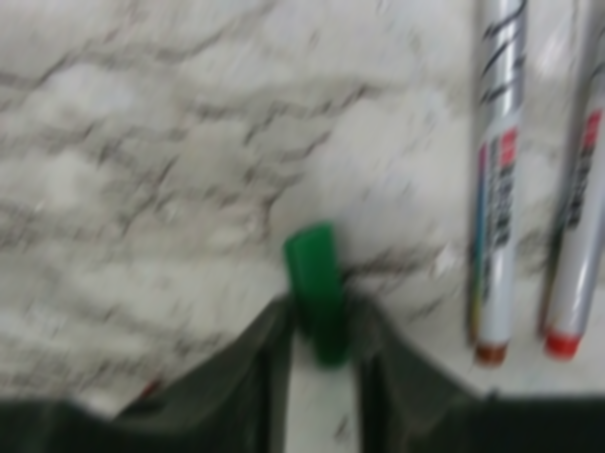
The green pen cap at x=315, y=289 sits 0.141 m from the camera.
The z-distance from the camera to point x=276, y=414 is 0.109 m.
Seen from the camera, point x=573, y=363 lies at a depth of 0.149 m.
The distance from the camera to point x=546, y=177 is 0.133 m.
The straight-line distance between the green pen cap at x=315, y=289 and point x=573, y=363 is 0.083 m.
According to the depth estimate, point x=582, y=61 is 0.124 m from the camera.
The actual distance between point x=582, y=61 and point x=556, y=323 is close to 0.070 m.
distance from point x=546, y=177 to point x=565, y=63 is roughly 0.029 m
